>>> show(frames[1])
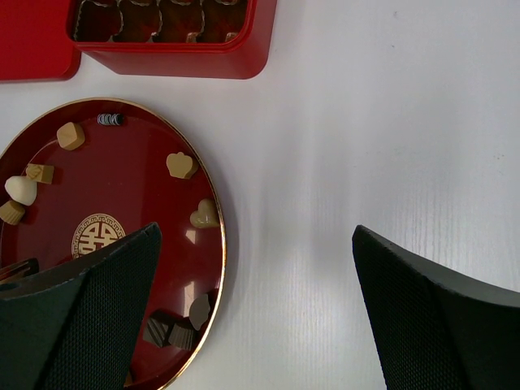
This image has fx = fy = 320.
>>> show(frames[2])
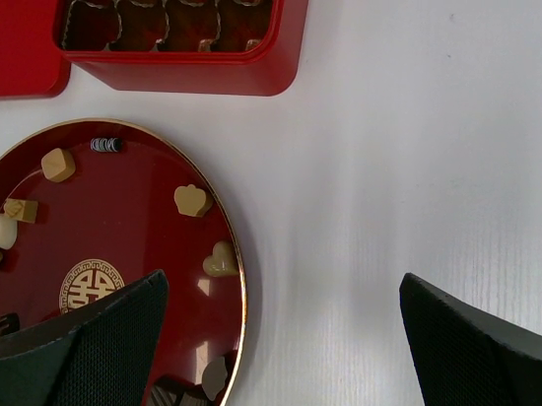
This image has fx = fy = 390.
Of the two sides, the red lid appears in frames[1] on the left.
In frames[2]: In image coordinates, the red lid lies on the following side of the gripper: left.
